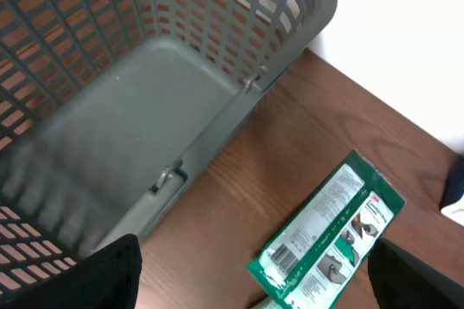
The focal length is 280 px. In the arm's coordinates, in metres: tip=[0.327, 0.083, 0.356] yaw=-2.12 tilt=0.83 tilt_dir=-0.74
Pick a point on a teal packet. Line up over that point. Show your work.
Teal packet: at (306, 264)
Spot straight below the gripper: (207, 256)
Gap right in the picture ≈ 0.149 m
Gap up in the picture ≈ -0.010 m
Picture right, in the arm's axes = (cos(yaw), sin(yaw)) = (cos(-2.12), sin(-2.12)) = (-0.522, -0.853)
Picture up, in the arm's axes = (-sin(yaw), cos(yaw)) = (0.853, -0.522)
Move = gap right · picture right + gap up · picture up = 0.149 · (-0.522, -0.853) + (-0.010) · (0.853, -0.522) = (-0.086, -0.122) m
New position = tip + move = (0.327, 0.083) + (-0.086, -0.122) = (0.241, -0.039) m
Length of the move = √((-0.086)² + (-0.122)²) = 0.149 m
Already lined up (within 0.02 m)? 0.149 ≥ 0.02, so no
